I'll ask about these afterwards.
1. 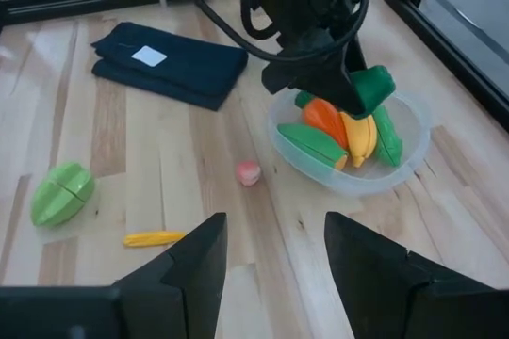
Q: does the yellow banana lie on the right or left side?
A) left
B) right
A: B
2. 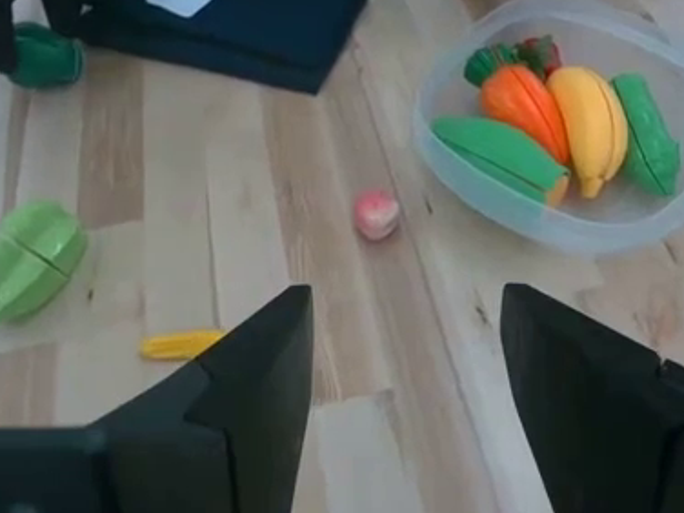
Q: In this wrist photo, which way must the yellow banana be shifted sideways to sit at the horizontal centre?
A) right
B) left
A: B
